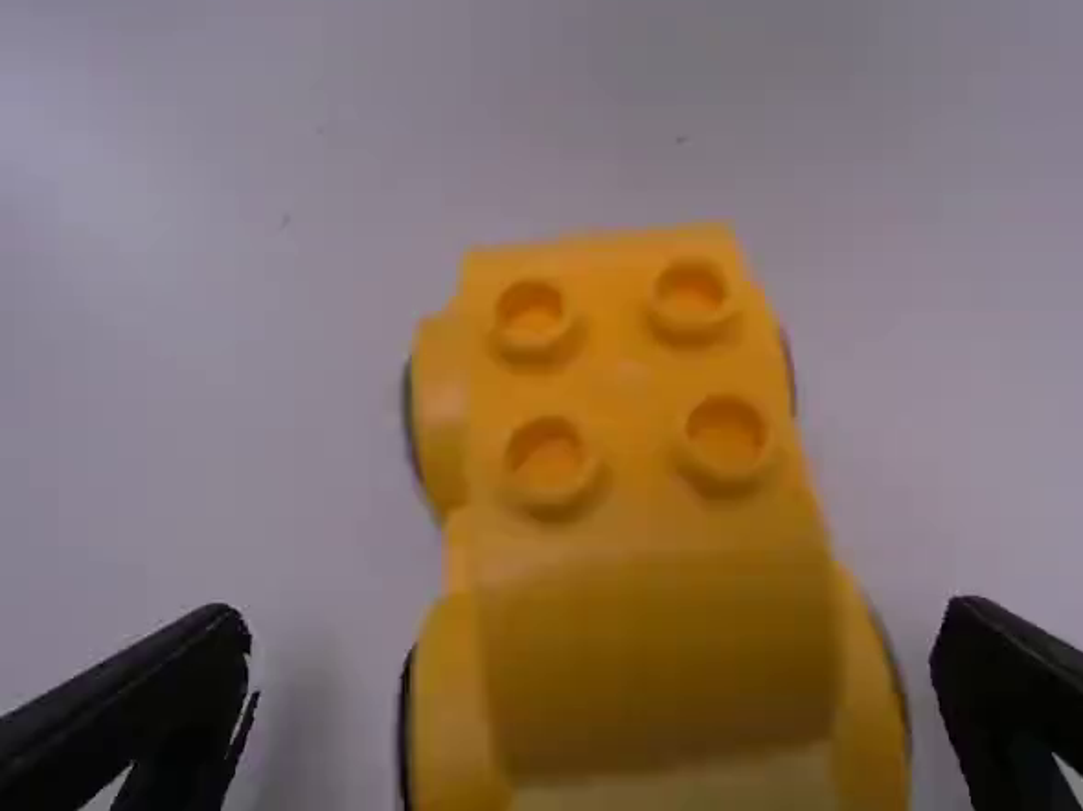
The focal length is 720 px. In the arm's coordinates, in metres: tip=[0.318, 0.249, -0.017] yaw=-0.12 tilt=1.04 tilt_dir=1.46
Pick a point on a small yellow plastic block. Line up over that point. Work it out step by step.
Small yellow plastic block: pixel (651, 637)
Going straight down, the gripper lands at: (595, 642)
Error right in the picture ≈ 0.007 m
Error up in the picture ≈ -0.004 m
Picture right, in the arm's axes = (cos(yaw), sin(yaw)) = (cos(-0.12), sin(-0.12)) = (0.993, -0.120)
Picture up, in the arm's axes = (-sin(yaw), cos(yaw)) = (0.120, 0.993)
Move = error right × picture right + error up × picture up = 0.007 × (0.993, -0.120) + (-0.004) × (0.120, 0.993) = (0.006, -0.005) m
New position = tip + move = (0.318, 0.249) + (0.006, -0.005) = (0.324, 0.244) m
Length of the move = √(0.006² + (-0.005)²) = 0.008 m
Lined up before the move (within 0.02 m)? 0.008 < 0.02, so yes
